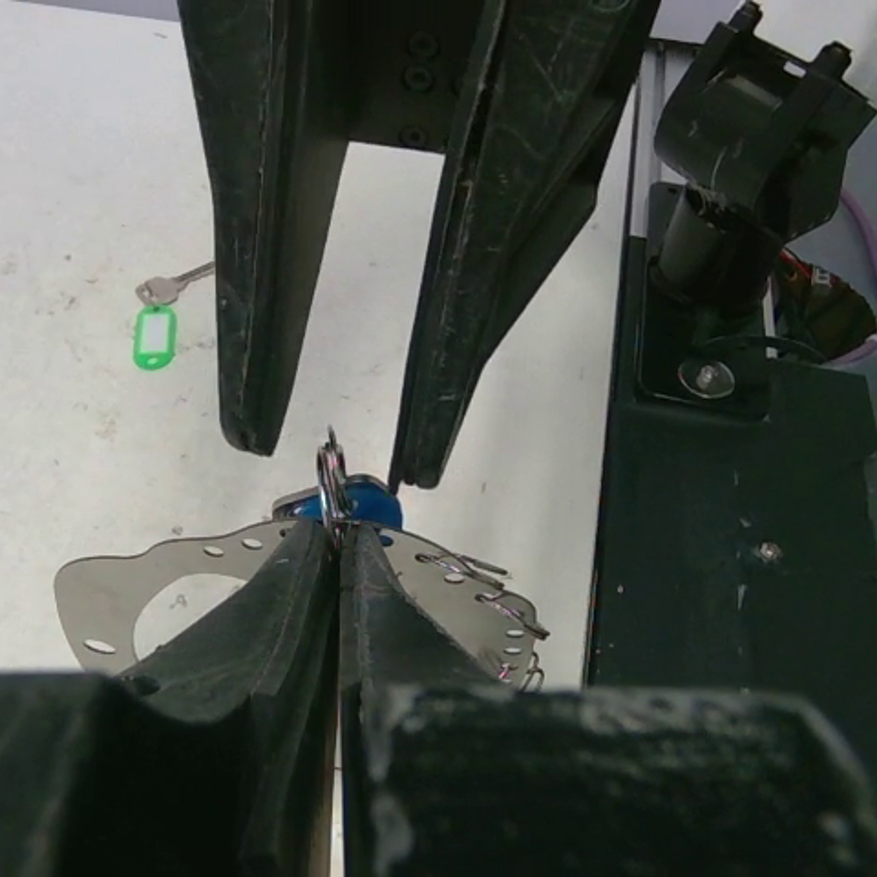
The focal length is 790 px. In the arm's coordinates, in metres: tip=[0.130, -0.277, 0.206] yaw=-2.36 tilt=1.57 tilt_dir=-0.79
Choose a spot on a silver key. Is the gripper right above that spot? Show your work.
Silver key: at (161, 287)
Going straight down, the gripper lands at: (340, 815)
Gap right in the picture ~ -0.118 m
Gap up in the picture ~ 0.296 m
Picture right, in the arm's axes = (cos(yaw), sin(yaw)) = (cos(-2.36), sin(-2.36)) = (-0.710, -0.704)
Picture up, in the arm's axes = (-sin(yaw), cos(yaw)) = (0.704, -0.710)
Move = gap right * picture right + gap up * picture up = -0.118 * (-0.710, -0.704) + 0.296 * (0.704, -0.710) = (0.292, -0.127) m
Goal = tip + move = (0.130, -0.277) + (0.292, -0.127) = (0.422, -0.404) m
Length of the move = sqrt(0.292**2 + (-0.127)**2) = 0.318 m
Lined up (within 0.02 m)? 0.318 >= 0.02, so no
